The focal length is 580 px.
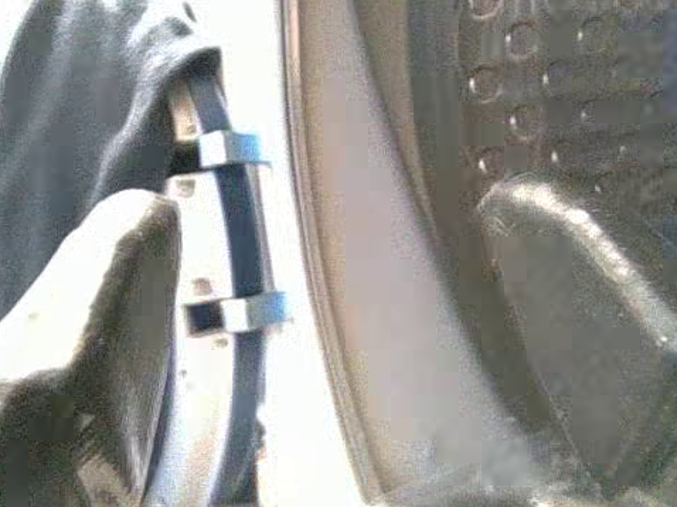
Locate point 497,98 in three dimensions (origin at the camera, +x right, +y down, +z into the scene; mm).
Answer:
(97, -95, 352)

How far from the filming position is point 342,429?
248mm

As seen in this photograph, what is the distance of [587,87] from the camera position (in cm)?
39.6

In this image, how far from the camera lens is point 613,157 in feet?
1.378

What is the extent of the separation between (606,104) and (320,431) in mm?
312

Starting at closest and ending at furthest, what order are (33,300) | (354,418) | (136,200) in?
(33,300) < (136,200) < (354,418)

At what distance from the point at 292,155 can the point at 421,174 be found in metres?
0.084

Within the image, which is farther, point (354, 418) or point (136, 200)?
point (354, 418)

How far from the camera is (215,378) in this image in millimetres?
272

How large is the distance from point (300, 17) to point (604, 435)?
0.702ft

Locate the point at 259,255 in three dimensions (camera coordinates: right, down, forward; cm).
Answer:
(-3.7, 0.1, 26.3)

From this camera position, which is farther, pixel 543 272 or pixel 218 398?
pixel 218 398

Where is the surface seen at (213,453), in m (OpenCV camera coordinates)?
(-0.062, 0.098, 0.281)

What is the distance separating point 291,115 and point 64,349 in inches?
8.10

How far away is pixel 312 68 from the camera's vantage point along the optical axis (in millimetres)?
249

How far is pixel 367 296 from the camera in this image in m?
0.267

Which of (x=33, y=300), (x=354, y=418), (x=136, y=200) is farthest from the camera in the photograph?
(x=354, y=418)

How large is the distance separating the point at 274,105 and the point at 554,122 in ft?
0.727

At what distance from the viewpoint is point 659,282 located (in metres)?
0.067

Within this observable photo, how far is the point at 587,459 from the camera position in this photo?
0.256 feet

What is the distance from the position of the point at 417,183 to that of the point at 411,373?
99mm

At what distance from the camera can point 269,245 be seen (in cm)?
26.0

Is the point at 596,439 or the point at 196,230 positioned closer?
the point at 596,439
